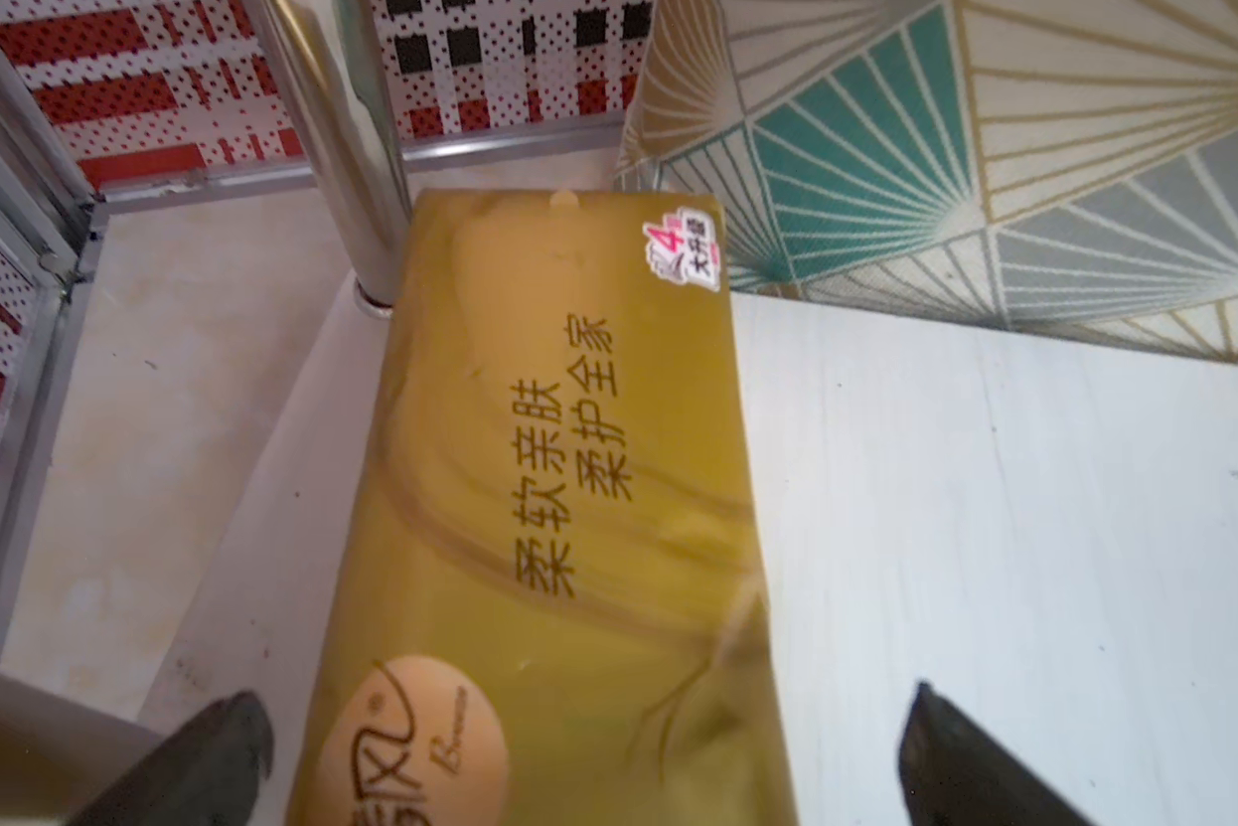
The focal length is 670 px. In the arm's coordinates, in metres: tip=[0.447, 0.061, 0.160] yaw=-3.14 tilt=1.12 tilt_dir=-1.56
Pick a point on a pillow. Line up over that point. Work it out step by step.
Pillow: pixel (1105, 23)
Where the gripper would land: (573, 741)
Offset right in the picture ≈ 0.119 m
Offset up in the picture ≈ 0.128 m
Picture right, in the arm's axes = (cos(yaw), sin(yaw)) = (cos(-3.14), sin(-3.14)) = (-1.000, -0.002)
Picture up, in the arm's axes = (-sin(yaw), cos(yaw)) = (0.002, -1.000)
Move = offset right × picture right + offset up × picture up = 0.119 × (-1.000, -0.002) + 0.128 × (0.002, -1.000) = (-0.119, -0.128) m
New position = tip + move = (0.447, 0.061) + (-0.119, -0.128) = (0.328, -0.067) m
Length of the move = √((-0.119)² + (-0.128)²) = 0.175 m
Already lined up (within 0.02 m)? 0.175 ≥ 0.02, so no
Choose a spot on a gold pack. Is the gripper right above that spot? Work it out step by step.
Gold pack: pixel (558, 537)
Where the gripper would land: (573, 741)
Offset right in the picture ≈ -0.002 m
Offset up in the picture ≈ 0.029 m
Picture right, in the arm's axes = (cos(yaw), sin(yaw)) = (cos(-3.14), sin(-3.14)) = (-1.000, -0.002)
Picture up, in the arm's axes = (-sin(yaw), cos(yaw)) = (0.002, -1.000)
Move = offset right × picture right + offset up × picture up = -0.002 × (-1.000, -0.002) + 0.029 × (0.002, -1.000) = (0.002, -0.029) m
New position = tip + move = (0.447, 0.061) + (0.002, -0.029) = (0.449, 0.032) m
Length of the move = √(0.002² + (-0.029)²) = 0.029 m
Lined up (within 0.02 m)? 0.029 ≥ 0.02, so no
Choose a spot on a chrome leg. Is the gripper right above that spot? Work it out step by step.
Chrome leg: pixel (320, 73)
Where the gripper would land: (573, 741)
Offset right in the picture ≈ -0.067 m
Offset up in the picture ≈ 0.143 m
Picture right, in the arm's axes = (cos(yaw), sin(yaw)) = (cos(-3.14), sin(-3.14)) = (-1.000, -0.002)
Picture up, in the arm's axes = (-sin(yaw), cos(yaw)) = (0.002, -1.000)
Move = offset right × picture right + offset up × picture up = -0.067 × (-1.000, -0.002) + 0.143 × (0.002, -1.000) = (0.067, -0.143) m
New position = tip + move = (0.447, 0.061) + (0.067, -0.143) = (0.514, -0.082) m
Length of the move = √(0.067² + (-0.143)²) = 0.158 m
Lined up (within 0.02 m)? 0.158 ≥ 0.02, so no
